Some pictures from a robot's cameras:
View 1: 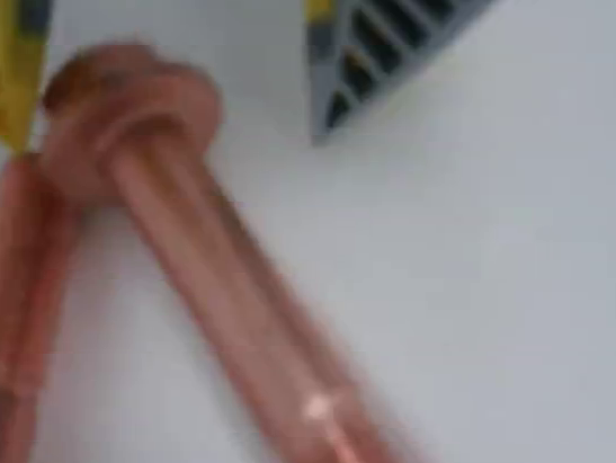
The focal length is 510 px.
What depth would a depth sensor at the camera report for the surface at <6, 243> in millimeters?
106 mm
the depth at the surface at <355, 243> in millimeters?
138 mm
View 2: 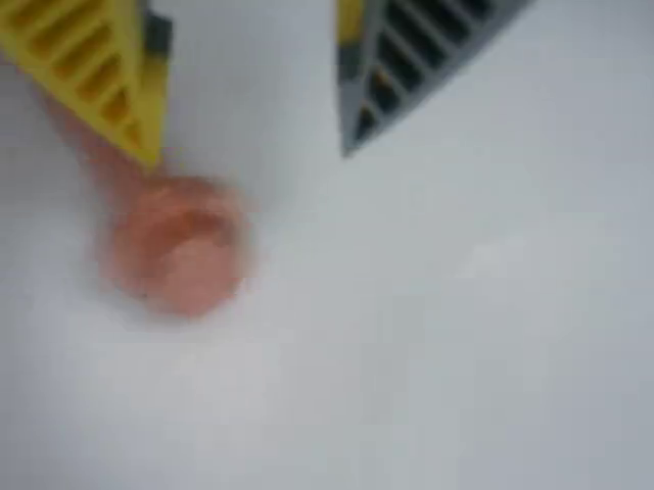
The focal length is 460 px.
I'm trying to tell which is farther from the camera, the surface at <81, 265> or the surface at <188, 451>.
the surface at <188, 451>
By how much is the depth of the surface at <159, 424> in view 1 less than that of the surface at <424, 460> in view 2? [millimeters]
80 mm
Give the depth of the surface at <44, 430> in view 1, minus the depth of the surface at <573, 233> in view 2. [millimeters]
-51 mm
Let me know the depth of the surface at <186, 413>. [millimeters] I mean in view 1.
134 mm
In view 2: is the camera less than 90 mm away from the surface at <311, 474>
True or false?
false
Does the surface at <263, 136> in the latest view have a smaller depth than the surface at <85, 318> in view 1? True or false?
false
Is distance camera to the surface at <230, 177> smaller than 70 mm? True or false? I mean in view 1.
false
